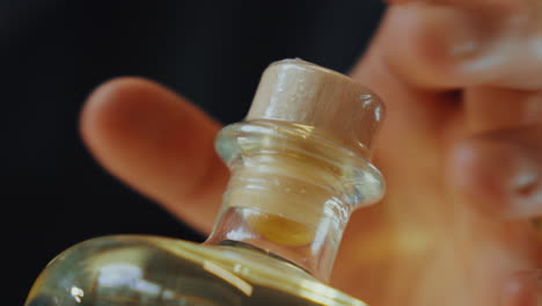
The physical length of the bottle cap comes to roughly 2.8cm.
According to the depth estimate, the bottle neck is 22.3cm from the camera.
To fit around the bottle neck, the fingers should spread 2.8cm.
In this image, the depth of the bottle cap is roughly 22.0cm.
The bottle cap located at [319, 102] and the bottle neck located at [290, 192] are 2.1cm apart.
